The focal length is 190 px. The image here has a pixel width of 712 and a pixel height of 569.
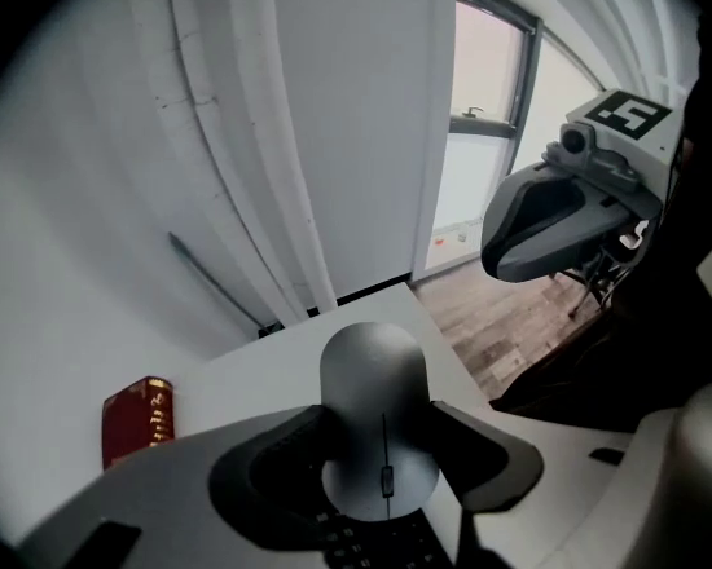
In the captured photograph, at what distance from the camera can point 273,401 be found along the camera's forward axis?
21.9cm

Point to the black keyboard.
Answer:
(391, 561)

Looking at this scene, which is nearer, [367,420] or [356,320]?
[367,420]

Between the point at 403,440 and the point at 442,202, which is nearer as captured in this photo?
the point at 403,440

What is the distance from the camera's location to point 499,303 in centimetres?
109.7

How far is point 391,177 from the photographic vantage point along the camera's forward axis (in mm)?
769

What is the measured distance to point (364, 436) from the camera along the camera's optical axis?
8.8 centimetres

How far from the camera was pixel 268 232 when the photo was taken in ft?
1.78

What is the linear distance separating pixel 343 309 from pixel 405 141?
731 millimetres

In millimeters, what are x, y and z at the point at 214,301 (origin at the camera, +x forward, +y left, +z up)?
(778, 633, -66)

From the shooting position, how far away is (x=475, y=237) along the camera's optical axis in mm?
1432

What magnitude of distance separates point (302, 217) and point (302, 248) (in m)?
0.11

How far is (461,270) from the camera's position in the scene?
52.11 inches

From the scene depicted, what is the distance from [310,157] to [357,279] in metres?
0.69

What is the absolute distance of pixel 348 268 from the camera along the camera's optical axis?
105.0cm

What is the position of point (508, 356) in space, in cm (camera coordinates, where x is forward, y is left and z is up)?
(86.3, -84.9, -38.9)

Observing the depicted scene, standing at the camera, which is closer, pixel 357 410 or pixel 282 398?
pixel 357 410

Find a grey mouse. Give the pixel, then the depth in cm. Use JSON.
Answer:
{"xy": [373, 371], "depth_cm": 10.2}

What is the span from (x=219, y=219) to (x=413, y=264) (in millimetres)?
1067
